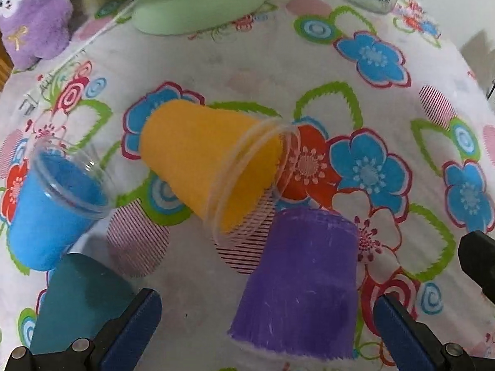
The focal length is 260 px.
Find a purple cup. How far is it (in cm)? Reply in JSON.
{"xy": [303, 288], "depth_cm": 11.0}
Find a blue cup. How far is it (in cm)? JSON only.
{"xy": [51, 206], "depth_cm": 11.4}
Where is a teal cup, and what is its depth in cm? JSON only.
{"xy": [80, 302], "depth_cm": 11.4}
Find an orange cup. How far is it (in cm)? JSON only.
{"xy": [213, 165], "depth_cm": 11.0}
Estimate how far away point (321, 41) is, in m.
0.22
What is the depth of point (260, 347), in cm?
9.9
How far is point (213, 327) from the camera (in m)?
0.16
